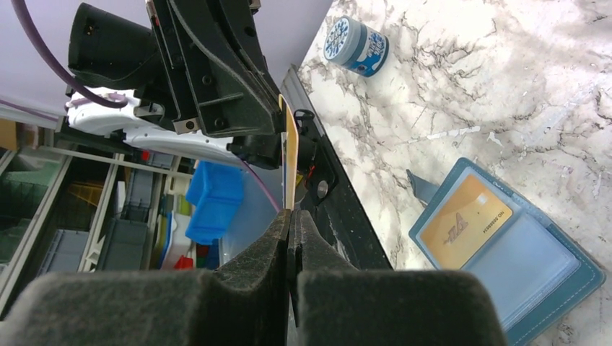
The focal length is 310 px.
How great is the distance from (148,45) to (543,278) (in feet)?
1.143

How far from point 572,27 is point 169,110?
1.219 feet

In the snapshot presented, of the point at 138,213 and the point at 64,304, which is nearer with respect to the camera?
the point at 64,304

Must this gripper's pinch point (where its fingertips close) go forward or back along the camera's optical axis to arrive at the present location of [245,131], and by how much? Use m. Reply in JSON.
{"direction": "forward", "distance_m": 0.047}

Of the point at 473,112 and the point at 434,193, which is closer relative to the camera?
the point at 473,112

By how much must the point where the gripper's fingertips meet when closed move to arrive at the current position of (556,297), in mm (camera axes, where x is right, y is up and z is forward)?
(161, -58, 43)

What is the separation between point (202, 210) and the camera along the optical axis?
857 millimetres

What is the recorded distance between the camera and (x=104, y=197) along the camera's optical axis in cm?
224.6

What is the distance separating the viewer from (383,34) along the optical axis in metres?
0.453

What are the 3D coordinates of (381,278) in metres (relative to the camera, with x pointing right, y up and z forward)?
(0.008, -0.011, 0.033)

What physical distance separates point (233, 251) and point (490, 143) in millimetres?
733

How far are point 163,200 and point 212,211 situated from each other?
1795 mm

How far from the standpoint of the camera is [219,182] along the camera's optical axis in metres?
0.856

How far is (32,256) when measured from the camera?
183.0cm

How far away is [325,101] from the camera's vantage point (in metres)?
0.579

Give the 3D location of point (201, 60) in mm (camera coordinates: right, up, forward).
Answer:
(-72, 78, 210)

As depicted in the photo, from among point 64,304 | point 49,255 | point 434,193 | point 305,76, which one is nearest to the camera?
point 64,304

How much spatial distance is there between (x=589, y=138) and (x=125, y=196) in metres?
2.612

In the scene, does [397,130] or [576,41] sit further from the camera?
[397,130]

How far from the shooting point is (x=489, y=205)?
26.6cm

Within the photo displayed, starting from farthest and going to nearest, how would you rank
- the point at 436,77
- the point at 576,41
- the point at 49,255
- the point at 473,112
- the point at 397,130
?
the point at 49,255 → the point at 397,130 → the point at 436,77 → the point at 473,112 → the point at 576,41

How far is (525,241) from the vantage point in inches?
9.00

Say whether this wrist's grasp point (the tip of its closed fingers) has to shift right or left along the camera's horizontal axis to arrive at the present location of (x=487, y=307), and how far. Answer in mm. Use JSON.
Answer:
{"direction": "right", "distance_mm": 25}

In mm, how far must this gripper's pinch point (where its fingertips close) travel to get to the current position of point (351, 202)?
316

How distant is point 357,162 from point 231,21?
29.6 cm

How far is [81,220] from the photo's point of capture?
214.7 centimetres

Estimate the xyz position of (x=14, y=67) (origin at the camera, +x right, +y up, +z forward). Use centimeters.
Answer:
(-56.2, 20.7, 59.3)
